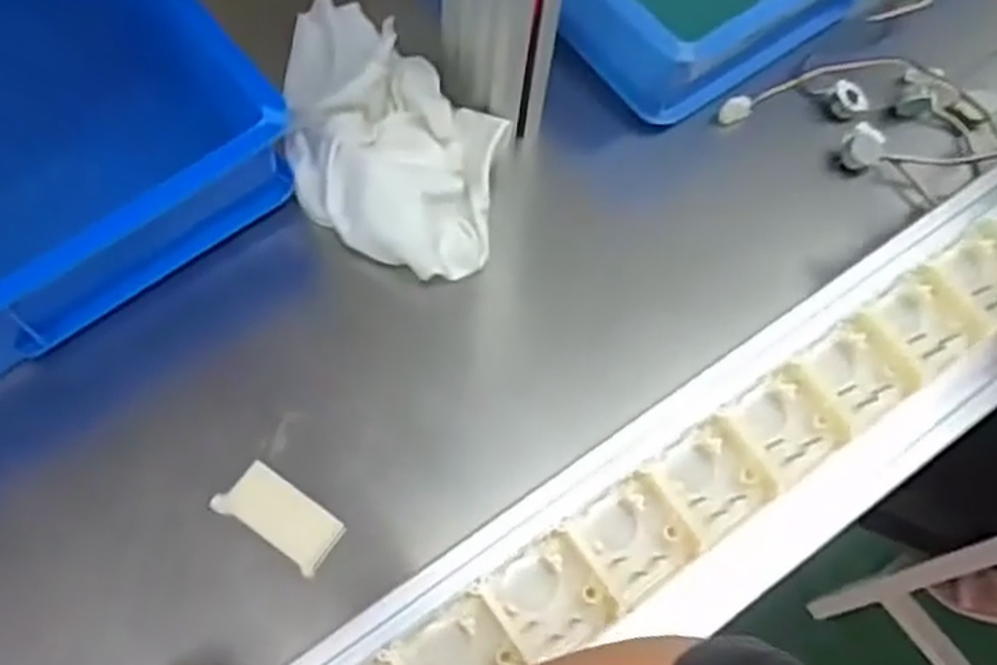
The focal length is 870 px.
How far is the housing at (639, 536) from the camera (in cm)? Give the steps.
Edge pixels: (594, 568), (676, 507)
True size ≈ 4.9 cm
Apparent size = √((676 - 594)² + (568 - 507)²) = 102 px
Distance from the camera = focal length · true size / apparent size = 870 · 4.9 / 102 = 41.8 cm
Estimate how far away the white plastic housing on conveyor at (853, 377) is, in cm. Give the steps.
Edge pixels: (821, 338), (887, 412)
True size ≈ 5.2 cm
Apparent size = √((887 - 821)² + (412 - 338)²) = 99 px
Distance from the camera = focal length · true size / apparent size = 870 · 5.2 / 99 = 45.7 cm
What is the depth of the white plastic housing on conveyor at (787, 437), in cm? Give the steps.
Edge pixels: (756, 386), (817, 465)
True size ≈ 5.1 cm
Apparent size = √((817 - 756)² + (465 - 386)²) = 100 px
Distance from the camera = focal length · true size / apparent size = 870 · 5.1 / 100 = 44.4 cm
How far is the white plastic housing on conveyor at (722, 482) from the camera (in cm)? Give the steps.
Edge pixels: (683, 438), (745, 519)
True size ≈ 5.1 cm
Apparent size = √((745 - 683)² + (519 - 438)²) = 102 px
Distance from the camera = focal length · true size / apparent size = 870 · 5.1 / 102 = 43.5 cm
